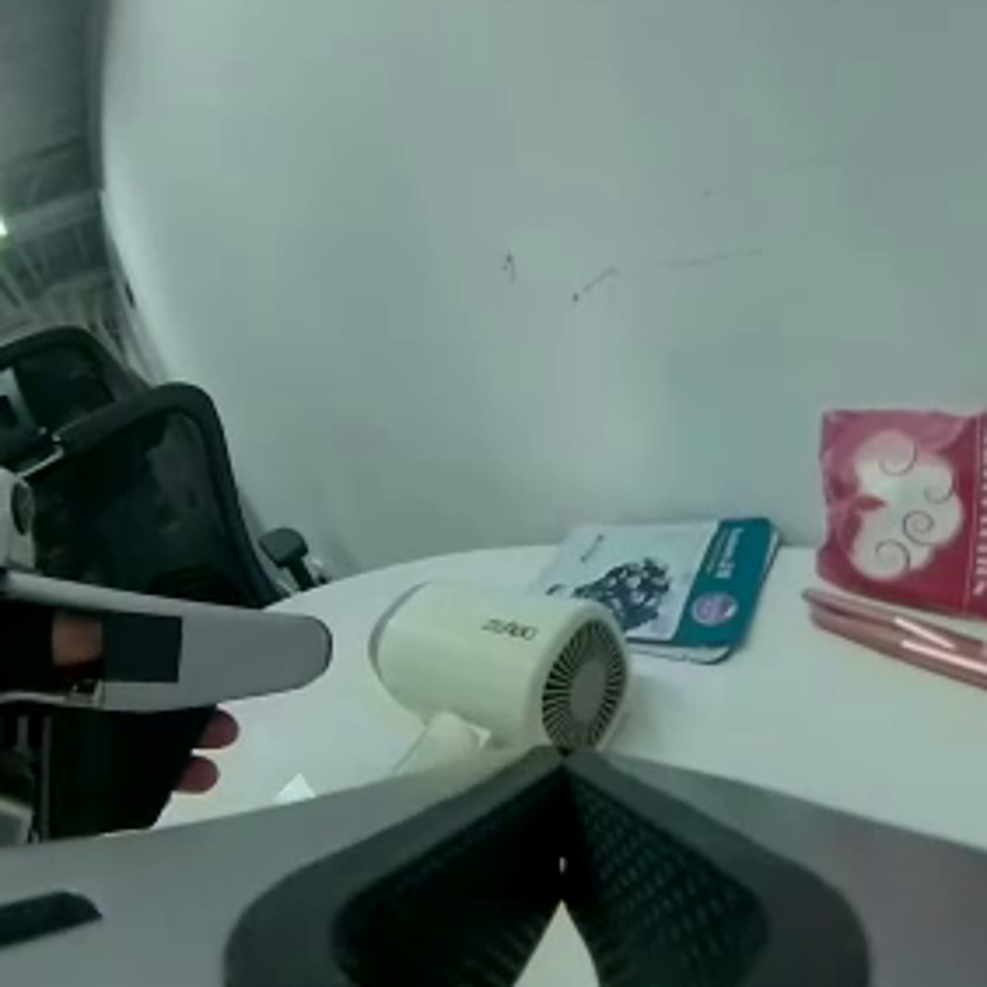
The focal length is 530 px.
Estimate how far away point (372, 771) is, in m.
0.257
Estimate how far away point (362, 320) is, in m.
0.563
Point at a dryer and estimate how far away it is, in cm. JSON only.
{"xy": [484, 659], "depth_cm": 20.3}
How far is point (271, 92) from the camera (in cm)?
48.8
